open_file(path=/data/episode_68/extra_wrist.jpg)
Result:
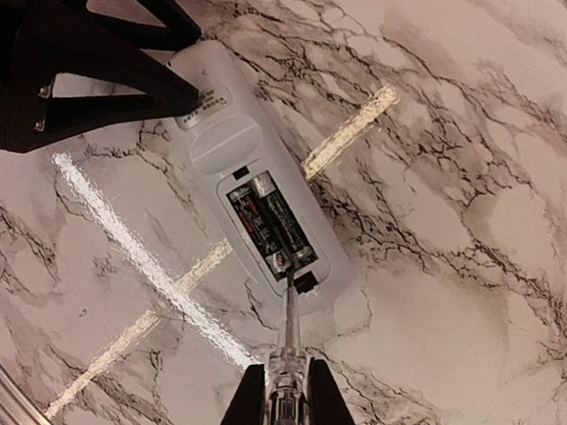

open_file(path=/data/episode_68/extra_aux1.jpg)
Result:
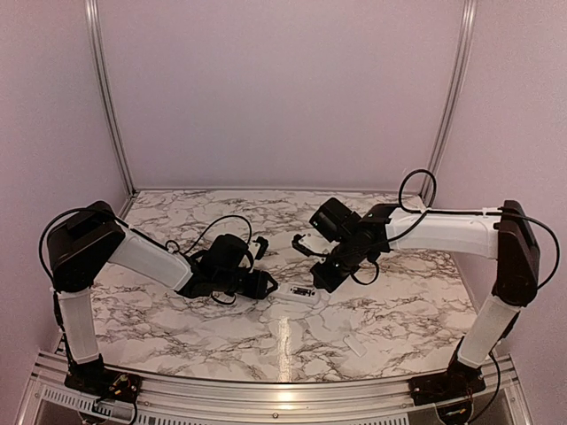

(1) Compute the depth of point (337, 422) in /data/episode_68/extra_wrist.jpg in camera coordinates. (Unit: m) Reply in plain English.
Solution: In camera coordinates, point (337, 422) in /data/episode_68/extra_wrist.jpg has a depth of 0.06 m.
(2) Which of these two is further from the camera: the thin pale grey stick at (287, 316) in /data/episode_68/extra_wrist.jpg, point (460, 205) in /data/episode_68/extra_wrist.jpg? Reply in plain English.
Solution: Between the thin pale grey stick at (287, 316) in /data/episode_68/extra_wrist.jpg and point (460, 205) in /data/episode_68/extra_wrist.jpg, the object deeper in the scene is point (460, 205) in /data/episode_68/extra_wrist.jpg.
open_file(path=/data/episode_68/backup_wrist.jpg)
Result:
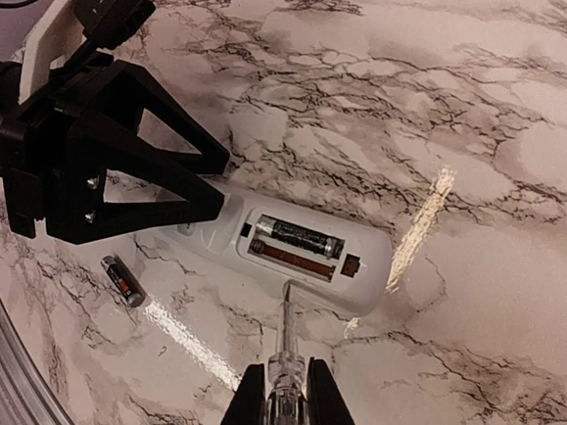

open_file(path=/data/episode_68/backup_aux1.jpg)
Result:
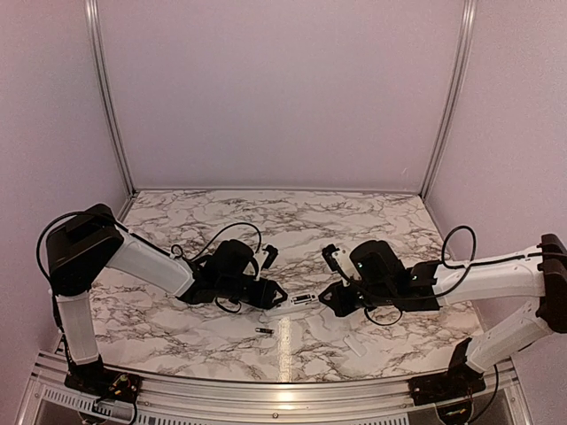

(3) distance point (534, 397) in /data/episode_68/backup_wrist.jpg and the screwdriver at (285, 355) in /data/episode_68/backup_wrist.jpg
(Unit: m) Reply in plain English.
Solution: The straight-line distance between point (534, 397) in /data/episode_68/backup_wrist.jpg and the screwdriver at (285, 355) in /data/episode_68/backup_wrist.jpg is 0.15 m.
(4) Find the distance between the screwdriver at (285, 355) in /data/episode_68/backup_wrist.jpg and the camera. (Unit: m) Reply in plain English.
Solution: Relative to the camera, the screwdriver at (285, 355) in /data/episode_68/backup_wrist.jpg sits at a depth of 0.10 m.
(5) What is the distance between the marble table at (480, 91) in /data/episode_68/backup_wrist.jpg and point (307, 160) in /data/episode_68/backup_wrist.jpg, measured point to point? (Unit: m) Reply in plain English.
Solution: Taking depth into account, the marble table at (480, 91) in /data/episode_68/backup_wrist.jpg and point (307, 160) in /data/episode_68/backup_wrist.jpg are 0.12 m apart.
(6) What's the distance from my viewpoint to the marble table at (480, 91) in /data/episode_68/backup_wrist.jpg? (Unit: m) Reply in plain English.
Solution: The camera is separated from the marble table at (480, 91) in /data/episode_68/backup_wrist.jpg by 0.18 m.
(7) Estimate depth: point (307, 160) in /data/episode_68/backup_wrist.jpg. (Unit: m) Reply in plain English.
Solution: Looking through the camera, point (307, 160) in /data/episode_68/backup_wrist.jpg is about 0.20 m away.
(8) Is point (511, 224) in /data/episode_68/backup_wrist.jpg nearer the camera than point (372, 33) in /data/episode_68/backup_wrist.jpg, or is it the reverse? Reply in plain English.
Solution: Of point (372, 33) in /data/episode_68/backup_wrist.jpg and point (511, 224) in /data/episode_68/backup_wrist.jpg, the one nearer the lens is point (511, 224) in /data/episode_68/backup_wrist.jpg.
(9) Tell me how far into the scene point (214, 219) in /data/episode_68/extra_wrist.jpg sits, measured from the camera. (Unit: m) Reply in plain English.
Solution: Judging by eye, point (214, 219) in /data/episode_68/extra_wrist.jpg is 0.17 m from the camera.
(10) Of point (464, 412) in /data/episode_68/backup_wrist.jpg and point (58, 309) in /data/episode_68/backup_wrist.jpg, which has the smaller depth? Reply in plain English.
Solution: From the camera's viewpoint, the closer of point (464, 412) in /data/episode_68/backup_wrist.jpg and point (58, 309) in /data/episode_68/backup_wrist.jpg is point (464, 412) in /data/episode_68/backup_wrist.jpg.
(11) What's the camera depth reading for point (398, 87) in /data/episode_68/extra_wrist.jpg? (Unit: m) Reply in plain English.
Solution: The distance between the lens and point (398, 87) in /data/episode_68/extra_wrist.jpg is 0.16 m.
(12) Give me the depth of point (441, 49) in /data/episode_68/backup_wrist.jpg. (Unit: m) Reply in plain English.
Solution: Looking through the camera, point (441, 49) in /data/episode_68/backup_wrist.jpg is about 0.19 m away.
